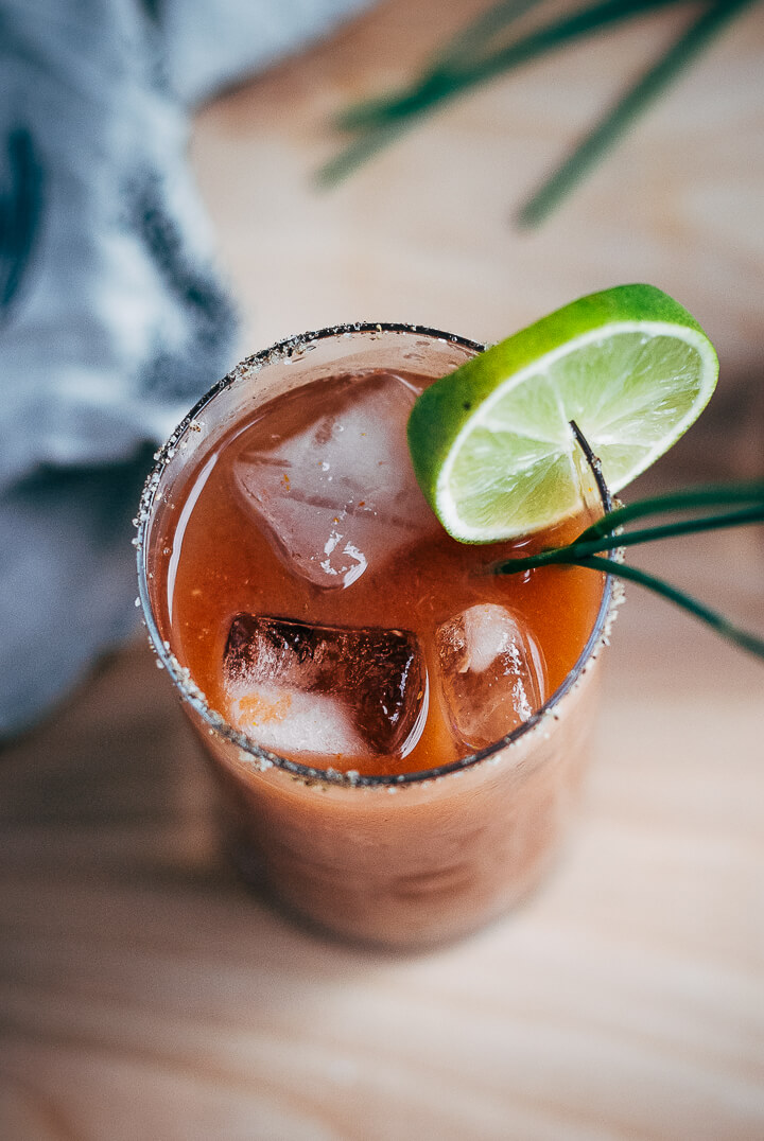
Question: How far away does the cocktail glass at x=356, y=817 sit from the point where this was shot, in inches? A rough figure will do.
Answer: 11 inches.

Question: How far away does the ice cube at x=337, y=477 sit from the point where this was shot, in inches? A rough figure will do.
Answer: 12 inches.

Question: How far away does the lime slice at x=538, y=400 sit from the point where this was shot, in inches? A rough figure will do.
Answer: 11 inches.

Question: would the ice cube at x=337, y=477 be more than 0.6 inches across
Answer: Yep.

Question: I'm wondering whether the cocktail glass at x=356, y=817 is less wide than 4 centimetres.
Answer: Nope.

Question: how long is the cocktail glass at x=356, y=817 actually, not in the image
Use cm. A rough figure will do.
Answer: 11 centimetres.

